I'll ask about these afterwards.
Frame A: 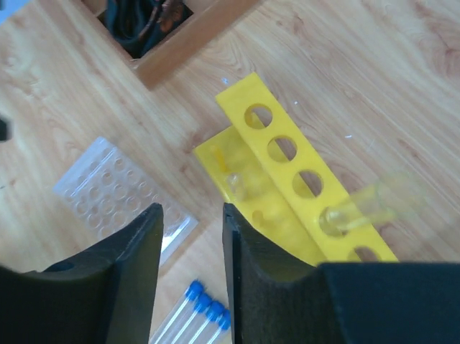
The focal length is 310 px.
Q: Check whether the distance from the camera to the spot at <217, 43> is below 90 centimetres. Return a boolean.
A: true
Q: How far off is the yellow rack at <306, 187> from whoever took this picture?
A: roughly 22.8 centimetres
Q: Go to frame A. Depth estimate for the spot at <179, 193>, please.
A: roughly 32.5 centimetres
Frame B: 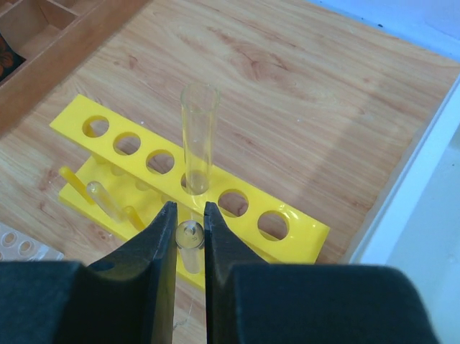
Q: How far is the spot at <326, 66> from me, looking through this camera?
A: roughly 40.8 centimetres
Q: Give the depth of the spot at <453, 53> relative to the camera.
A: roughly 43.4 centimetres
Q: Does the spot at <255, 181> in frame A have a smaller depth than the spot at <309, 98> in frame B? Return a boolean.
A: true
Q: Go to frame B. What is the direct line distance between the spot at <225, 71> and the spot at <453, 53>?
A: roughly 30.8 centimetres
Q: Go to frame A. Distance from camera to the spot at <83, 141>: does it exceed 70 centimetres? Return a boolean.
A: false
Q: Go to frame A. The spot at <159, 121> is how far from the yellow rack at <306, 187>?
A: roughly 19.2 centimetres
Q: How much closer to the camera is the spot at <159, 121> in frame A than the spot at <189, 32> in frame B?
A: 7.4 centimetres
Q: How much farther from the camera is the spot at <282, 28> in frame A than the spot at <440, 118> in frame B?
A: 16.0 centimetres
